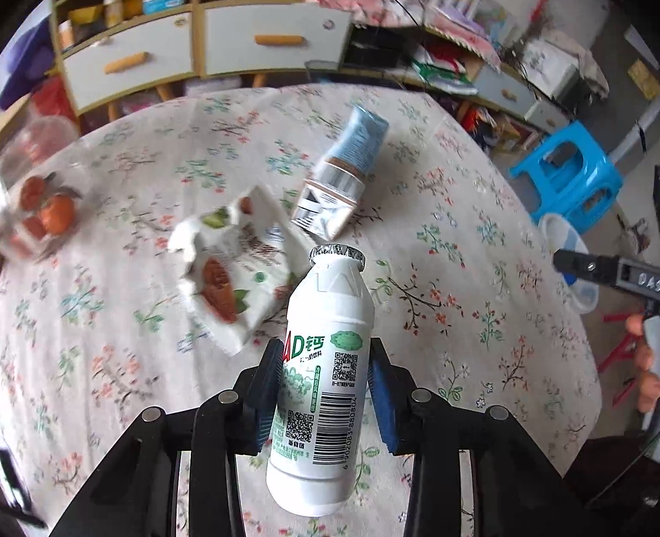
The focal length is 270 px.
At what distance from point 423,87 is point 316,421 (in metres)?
1.050

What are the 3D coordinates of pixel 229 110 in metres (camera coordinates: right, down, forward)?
(-0.113, -0.181, 0.247)

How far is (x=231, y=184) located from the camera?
20.3cm

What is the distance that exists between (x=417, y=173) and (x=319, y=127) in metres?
0.117

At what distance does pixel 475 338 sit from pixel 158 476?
22.3 cm

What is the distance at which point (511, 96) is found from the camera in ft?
2.630

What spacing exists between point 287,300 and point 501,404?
19.7 centimetres

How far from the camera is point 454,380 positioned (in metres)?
0.171

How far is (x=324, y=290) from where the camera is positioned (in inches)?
3.97

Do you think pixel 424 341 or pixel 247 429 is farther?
pixel 424 341

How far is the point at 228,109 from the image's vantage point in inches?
9.74

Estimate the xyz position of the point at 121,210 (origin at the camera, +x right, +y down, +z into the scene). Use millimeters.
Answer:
(-177, -52, 170)

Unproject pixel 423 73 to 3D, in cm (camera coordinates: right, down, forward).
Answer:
(32.7, -68.4, 69.6)

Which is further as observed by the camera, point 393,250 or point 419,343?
point 393,250

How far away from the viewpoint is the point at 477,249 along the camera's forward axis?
234 mm

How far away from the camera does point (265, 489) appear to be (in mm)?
113

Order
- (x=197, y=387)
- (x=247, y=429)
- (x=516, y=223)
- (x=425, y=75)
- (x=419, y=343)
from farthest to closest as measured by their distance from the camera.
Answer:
(x=425, y=75) > (x=516, y=223) > (x=419, y=343) > (x=197, y=387) > (x=247, y=429)

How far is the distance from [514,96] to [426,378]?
4.381 ft

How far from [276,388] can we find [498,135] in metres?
1.322

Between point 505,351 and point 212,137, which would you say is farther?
point 212,137

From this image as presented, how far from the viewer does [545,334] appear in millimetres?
209

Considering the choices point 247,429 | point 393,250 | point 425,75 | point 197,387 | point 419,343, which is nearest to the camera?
point 247,429

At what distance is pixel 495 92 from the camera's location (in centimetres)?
78.2
